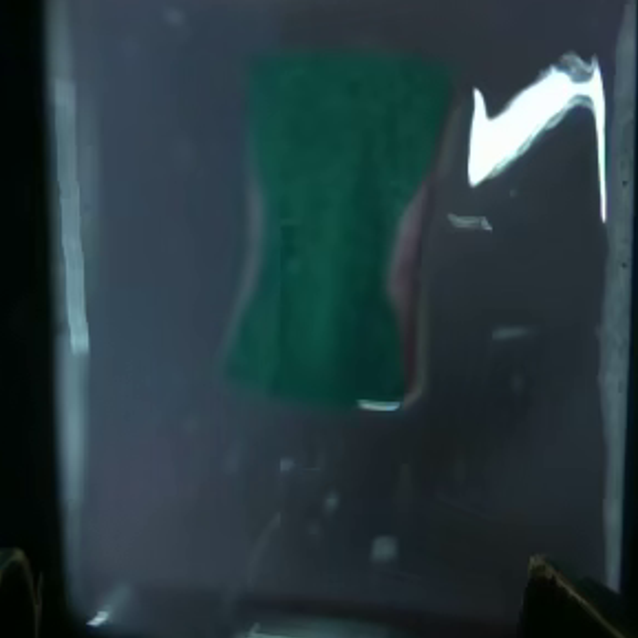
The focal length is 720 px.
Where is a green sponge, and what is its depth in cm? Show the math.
Position in the image: (347, 107)
Edges: (323, 405), (354, 53)
Size in pixels = sqrt((354 - 323)^2 + (405 - 53)^2) = 353 px
Physical size ≈ 10.0 cm
Distance = focal length * physical size / size in pixels = 720 * 10.0 / 353 = 20.4 cm
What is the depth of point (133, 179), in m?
0.226
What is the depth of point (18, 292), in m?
0.222
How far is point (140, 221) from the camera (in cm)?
22.7
